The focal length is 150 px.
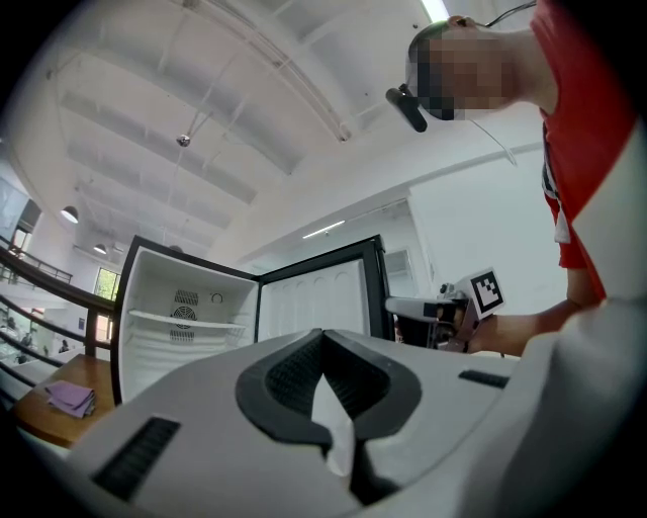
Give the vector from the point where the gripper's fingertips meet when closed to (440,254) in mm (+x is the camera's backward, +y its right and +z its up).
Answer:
(-882, 880, 74)

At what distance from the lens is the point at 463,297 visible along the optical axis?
17.1cm

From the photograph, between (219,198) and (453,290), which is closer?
(453,290)

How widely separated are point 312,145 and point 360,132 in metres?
0.866

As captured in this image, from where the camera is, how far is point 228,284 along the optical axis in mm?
480

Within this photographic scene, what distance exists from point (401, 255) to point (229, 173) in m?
4.158

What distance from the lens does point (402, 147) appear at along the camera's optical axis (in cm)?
132.5

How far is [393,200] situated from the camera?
145.8 cm

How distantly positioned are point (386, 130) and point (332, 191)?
43.86 inches

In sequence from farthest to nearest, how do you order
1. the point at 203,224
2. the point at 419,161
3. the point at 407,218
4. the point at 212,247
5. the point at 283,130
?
the point at 212,247, the point at 203,224, the point at 407,218, the point at 283,130, the point at 419,161

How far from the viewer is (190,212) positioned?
351.3cm

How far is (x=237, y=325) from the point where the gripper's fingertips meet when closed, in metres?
0.527

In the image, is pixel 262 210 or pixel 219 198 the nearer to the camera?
pixel 262 210

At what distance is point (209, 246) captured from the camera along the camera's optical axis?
4.902 metres

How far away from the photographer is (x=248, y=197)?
11.185 feet

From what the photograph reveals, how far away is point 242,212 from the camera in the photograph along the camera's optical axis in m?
3.659

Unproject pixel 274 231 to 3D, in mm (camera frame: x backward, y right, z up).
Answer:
(-2315, -764, 409)

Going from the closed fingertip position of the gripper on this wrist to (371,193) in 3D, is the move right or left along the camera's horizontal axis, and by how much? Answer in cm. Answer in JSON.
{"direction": "right", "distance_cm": 47.3}

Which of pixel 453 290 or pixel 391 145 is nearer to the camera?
pixel 453 290

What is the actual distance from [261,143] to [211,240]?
411.1 cm

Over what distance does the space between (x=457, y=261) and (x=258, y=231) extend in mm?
2875

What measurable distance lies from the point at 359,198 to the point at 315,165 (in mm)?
1209

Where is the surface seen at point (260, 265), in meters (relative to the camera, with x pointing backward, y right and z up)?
(-3.854, -1.659, -0.223)

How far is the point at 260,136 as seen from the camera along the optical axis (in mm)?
2039

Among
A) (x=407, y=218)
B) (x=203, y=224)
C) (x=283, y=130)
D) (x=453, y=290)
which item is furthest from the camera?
(x=203, y=224)

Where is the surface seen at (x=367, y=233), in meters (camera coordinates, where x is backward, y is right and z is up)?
(-3.610, 1.080, 0.585)

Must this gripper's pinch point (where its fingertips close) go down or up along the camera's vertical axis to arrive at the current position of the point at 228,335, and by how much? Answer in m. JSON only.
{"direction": "down", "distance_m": 0.263}
